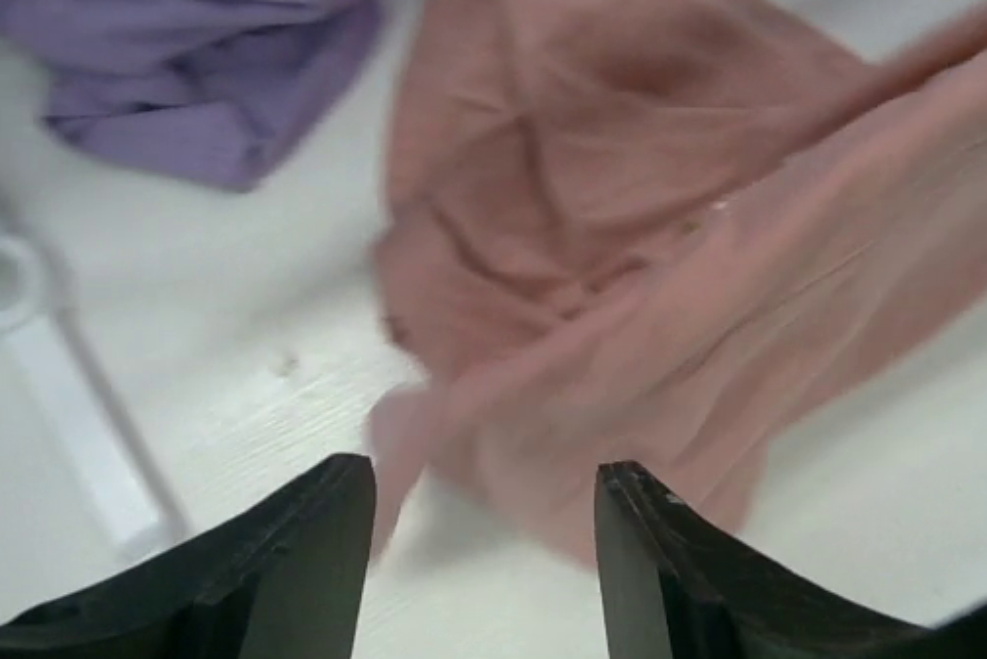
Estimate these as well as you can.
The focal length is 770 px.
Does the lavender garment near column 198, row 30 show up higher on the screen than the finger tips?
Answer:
Yes
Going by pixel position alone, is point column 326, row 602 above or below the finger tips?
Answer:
Below
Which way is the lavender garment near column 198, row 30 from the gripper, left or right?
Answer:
Left
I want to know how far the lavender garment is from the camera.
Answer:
41.0 centimeters
